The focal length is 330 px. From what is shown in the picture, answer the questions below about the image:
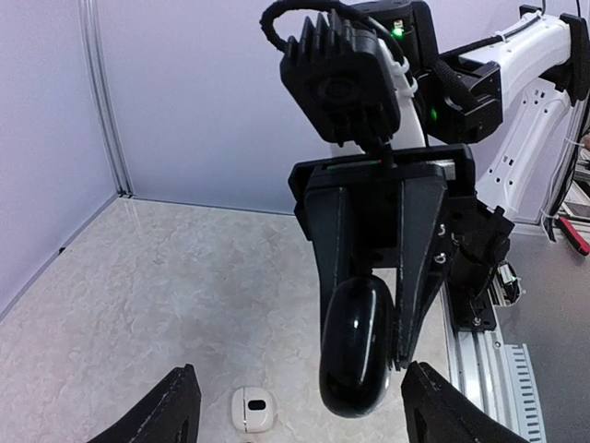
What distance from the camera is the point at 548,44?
0.752ft

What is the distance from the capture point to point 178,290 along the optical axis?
47.4 cm

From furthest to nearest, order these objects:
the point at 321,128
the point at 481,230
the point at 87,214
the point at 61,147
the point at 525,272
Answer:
1. the point at 87,214
2. the point at 61,147
3. the point at 525,272
4. the point at 481,230
5. the point at 321,128

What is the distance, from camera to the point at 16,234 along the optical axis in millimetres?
458

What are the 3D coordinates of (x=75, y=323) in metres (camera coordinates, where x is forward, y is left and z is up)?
(0.406, 0.340, -0.156)

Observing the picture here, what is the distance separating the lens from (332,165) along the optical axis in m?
0.171

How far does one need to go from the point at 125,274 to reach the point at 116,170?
14.18 inches

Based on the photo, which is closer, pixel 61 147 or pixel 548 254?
pixel 548 254

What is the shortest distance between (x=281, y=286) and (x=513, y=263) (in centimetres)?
41.8

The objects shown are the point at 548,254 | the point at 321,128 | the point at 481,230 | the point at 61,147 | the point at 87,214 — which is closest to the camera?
the point at 321,128

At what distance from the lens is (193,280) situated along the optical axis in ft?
1.619

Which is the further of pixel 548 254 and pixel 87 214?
pixel 87 214

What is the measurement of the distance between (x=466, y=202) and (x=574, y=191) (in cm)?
93.7

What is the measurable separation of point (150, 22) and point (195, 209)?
1.331 ft

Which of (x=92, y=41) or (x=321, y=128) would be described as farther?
(x=92, y=41)

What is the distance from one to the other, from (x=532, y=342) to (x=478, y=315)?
0.099 meters

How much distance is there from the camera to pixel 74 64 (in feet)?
1.741

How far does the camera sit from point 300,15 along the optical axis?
1.587 ft

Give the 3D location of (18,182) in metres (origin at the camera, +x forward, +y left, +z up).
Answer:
(0.454, 0.521, 0.075)

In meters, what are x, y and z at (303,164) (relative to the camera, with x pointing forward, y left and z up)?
(0.181, -0.004, 0.032)

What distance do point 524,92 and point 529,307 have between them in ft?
1.070

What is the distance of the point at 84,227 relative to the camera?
2.030 feet

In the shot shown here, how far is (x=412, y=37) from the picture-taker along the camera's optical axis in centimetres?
18.5
